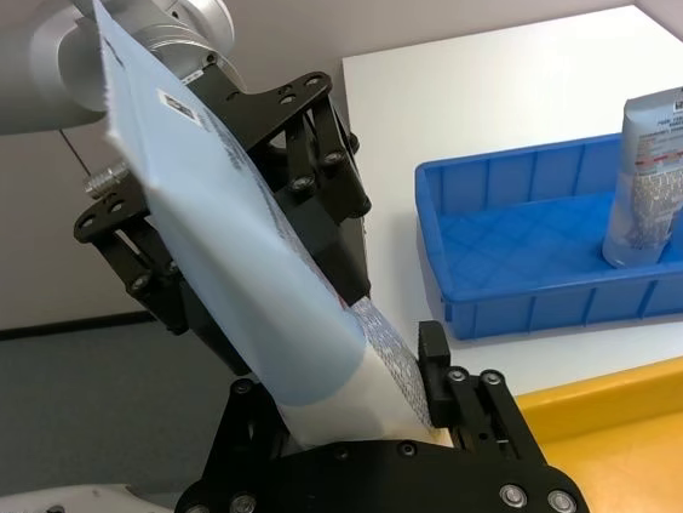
Please compute the straight-line distance between the tube @ <236, 258> and pixel <511, 378>. Tell me briefly.

Measured in 3D, the distance from the tube @ <236, 258> to pixel <511, 378> is 14.3 in.

Please compute the straight-line distance between pixel <287, 144> and pixel <677, 392>. Tell me briefly.

Measured in 3D, the distance from pixel <287, 144> to pixel <677, 392> is 12.5 in.

Please compute the straight-line distance between pixel <164, 421> and pixel <532, 85>. Tell me briefly.

Measured in 3D, the distance from pixel <164, 421> to pixel <532, 85> is 42.5 in.

